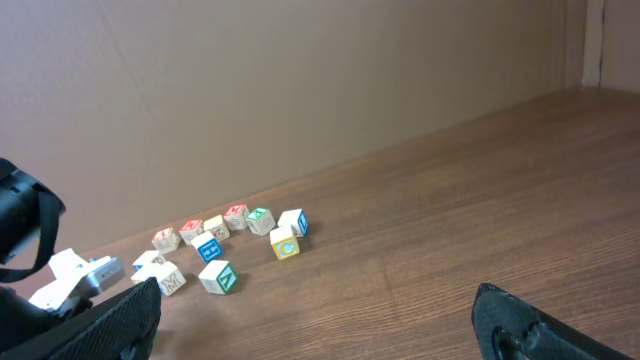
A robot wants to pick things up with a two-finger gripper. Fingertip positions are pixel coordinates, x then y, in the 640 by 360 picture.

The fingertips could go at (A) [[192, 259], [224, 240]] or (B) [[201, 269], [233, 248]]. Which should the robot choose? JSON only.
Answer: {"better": "A", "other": "misses"}

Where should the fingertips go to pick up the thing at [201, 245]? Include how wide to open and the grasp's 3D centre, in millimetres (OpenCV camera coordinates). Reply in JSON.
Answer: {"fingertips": [[194, 261], [224, 241]], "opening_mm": 52, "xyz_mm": [-161, 109, 488]}

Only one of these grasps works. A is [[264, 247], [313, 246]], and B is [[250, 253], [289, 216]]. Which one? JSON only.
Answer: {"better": "A", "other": "misses"}

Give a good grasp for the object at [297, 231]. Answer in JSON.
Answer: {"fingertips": [[275, 259], [312, 219]]}

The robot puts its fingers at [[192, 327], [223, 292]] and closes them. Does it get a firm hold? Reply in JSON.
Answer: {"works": false, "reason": "finger_hits_object"}

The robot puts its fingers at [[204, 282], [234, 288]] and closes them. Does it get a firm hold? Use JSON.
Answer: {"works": true}

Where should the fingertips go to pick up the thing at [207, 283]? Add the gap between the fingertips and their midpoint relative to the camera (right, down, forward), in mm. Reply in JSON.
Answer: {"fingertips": [[212, 304], [239, 262]], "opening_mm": 71, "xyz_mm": [-114, 131, 409]}

